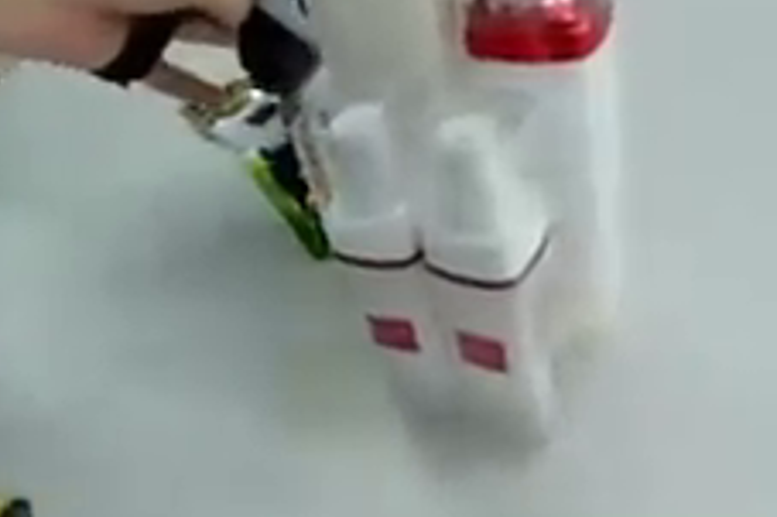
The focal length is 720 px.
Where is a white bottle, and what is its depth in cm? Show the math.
Location: (487, 227)
Edges: (430, 280), (543, 275)
Size in the image = sqrt((543 - 430)^2 + (280 - 275)^2) = 113 px
Real size ≈ 2.9 cm
Distance from the camera = focal length * real size / size in the image = 720 * 2.9 / 113 = 18.5 cm
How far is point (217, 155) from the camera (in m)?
0.407
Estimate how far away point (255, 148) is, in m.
0.402
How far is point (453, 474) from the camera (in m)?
0.222
